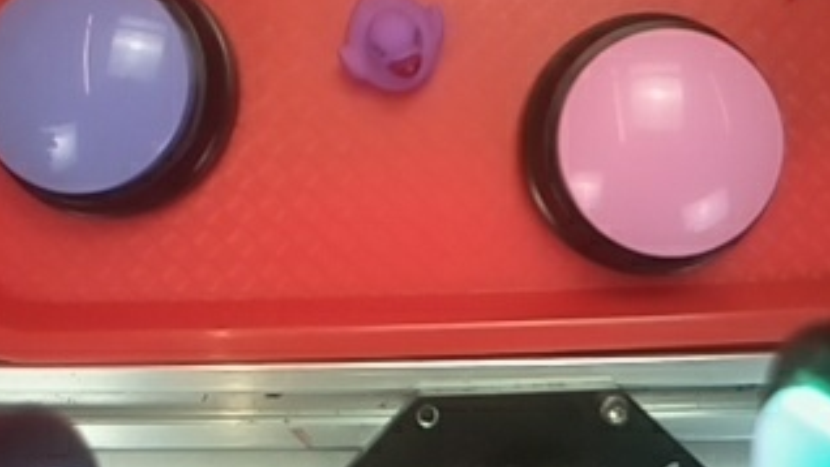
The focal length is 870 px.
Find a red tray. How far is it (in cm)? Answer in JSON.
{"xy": [486, 285], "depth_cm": 30.0}
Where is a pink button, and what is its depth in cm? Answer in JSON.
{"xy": [656, 142], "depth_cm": 26.8}
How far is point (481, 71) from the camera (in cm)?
30.3
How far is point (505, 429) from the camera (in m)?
0.28
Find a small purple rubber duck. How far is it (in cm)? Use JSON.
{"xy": [395, 37], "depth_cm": 27.8}
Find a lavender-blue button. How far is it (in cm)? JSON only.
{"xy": [92, 87], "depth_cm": 26.9}
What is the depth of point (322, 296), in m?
0.30
